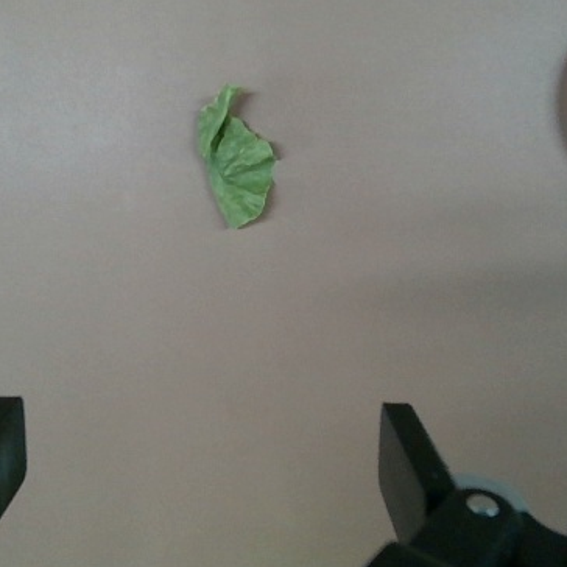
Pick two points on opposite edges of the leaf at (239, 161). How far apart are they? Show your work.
Actual span ≈ 12.4 cm
Endpoints: (218, 97), (258, 217)
Span in the image = √((258 − 218)² + (217 − 97)²) = 126 px
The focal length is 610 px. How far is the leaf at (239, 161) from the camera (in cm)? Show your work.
Depth = focal length × actual span / span in the image = 610 × 12.4 / 126 = 60.0 cm
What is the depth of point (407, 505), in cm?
12.4
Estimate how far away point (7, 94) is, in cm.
61.6
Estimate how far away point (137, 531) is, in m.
0.653
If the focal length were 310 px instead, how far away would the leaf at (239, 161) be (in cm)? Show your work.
Depth = focal length × actual span / span in the image = 310 × 12.4 / 126 = 30.5 cm
